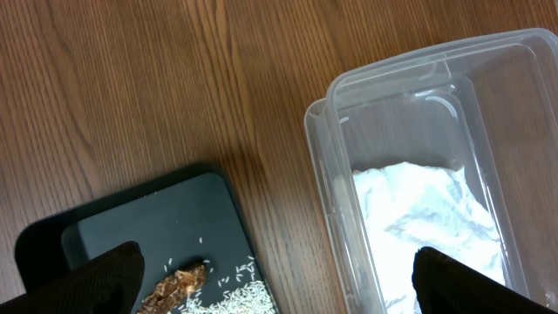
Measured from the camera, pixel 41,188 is 273 mm away.
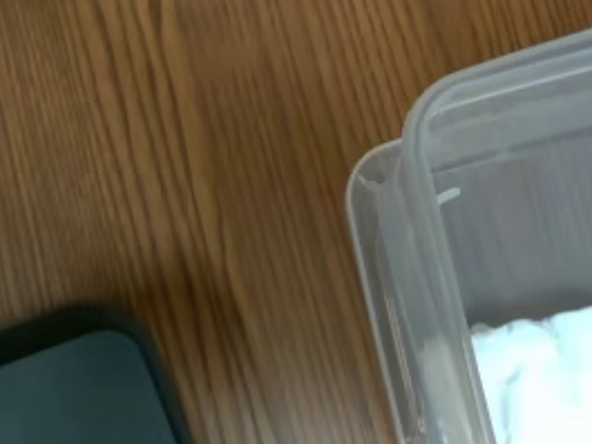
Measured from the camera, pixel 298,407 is 286 mm away.
